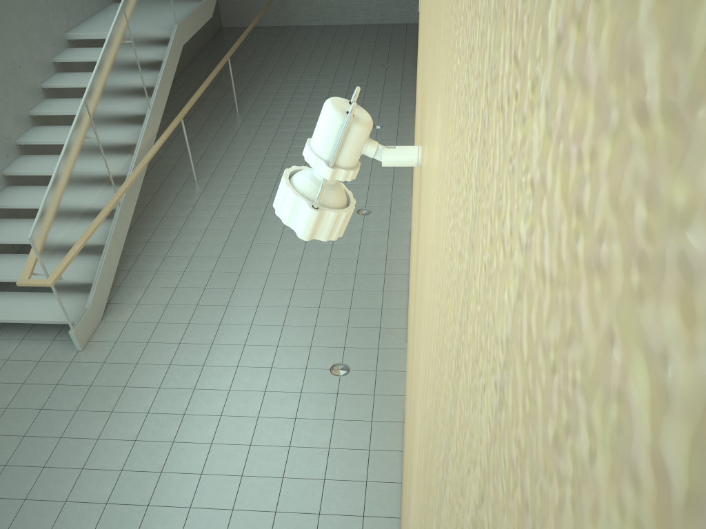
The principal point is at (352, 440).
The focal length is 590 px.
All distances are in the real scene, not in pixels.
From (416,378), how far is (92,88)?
21.9ft

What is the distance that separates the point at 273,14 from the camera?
45.3 ft

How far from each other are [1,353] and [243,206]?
3.56m

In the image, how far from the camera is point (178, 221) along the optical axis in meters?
7.43

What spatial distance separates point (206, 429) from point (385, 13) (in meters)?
13.3

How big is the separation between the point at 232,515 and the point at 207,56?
12117 millimetres

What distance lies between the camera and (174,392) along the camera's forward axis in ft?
17.2

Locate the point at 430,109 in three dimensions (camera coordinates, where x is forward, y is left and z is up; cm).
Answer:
(44, -6, 25)

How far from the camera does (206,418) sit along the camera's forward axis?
16.4 ft

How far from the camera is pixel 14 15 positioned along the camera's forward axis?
6830 millimetres

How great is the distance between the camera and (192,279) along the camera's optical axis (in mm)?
6484

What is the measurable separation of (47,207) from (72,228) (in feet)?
1.28

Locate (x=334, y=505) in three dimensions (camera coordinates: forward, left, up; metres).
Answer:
(4.32, 0.14, -0.48)

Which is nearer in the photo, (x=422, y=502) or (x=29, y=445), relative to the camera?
(x=422, y=502)

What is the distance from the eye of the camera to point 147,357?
220 inches

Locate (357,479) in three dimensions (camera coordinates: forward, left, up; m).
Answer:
(4.48, -0.03, -0.31)

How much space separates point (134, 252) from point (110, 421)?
287cm

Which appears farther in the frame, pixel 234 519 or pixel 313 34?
pixel 313 34

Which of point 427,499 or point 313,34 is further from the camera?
point 313,34

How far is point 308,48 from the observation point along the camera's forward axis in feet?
41.3

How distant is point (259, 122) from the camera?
970 centimetres

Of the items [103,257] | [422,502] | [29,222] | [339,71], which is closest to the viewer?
[422,502]

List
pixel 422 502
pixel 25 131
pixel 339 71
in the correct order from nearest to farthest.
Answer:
pixel 422 502
pixel 25 131
pixel 339 71
